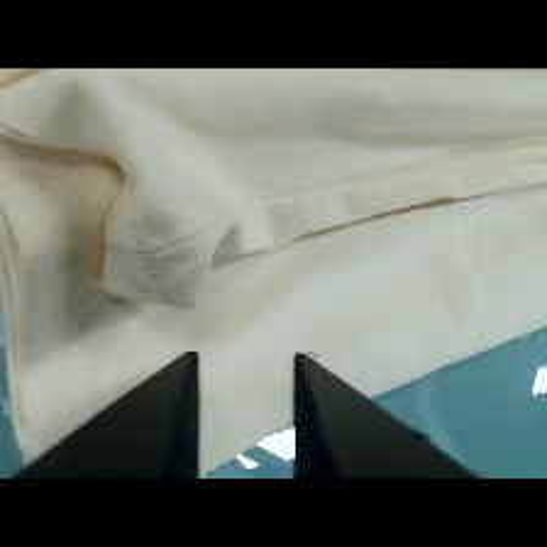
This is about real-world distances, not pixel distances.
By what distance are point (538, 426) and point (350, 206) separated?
215mm

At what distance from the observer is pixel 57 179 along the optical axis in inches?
6.70

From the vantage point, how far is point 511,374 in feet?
1.064

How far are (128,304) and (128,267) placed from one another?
14 millimetres

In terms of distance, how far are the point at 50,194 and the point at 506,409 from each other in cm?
27.6

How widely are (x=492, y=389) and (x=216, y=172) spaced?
20.9 centimetres

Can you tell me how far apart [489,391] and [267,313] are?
163 millimetres

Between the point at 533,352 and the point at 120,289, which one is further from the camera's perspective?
the point at 533,352

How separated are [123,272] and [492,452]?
0.834ft

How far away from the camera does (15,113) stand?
0.519 ft

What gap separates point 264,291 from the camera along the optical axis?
22.1 cm

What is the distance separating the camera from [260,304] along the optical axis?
0.220 m

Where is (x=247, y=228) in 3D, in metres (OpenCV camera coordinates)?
(-0.003, -0.019, 0.207)

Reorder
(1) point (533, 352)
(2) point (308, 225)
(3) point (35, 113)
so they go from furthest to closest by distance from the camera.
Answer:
(1) point (533, 352)
(2) point (308, 225)
(3) point (35, 113)

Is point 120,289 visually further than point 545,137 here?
No

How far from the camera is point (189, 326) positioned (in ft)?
0.676

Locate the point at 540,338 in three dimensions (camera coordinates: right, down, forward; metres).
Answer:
(0.160, 0.031, 0.329)

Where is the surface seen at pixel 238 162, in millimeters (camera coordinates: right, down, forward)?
(-6, -42, 203)

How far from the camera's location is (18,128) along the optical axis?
160mm

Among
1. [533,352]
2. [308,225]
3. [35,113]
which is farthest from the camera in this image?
[533,352]

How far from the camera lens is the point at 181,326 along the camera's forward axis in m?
0.204

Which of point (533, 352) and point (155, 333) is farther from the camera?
point (533, 352)

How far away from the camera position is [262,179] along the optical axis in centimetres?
21.2
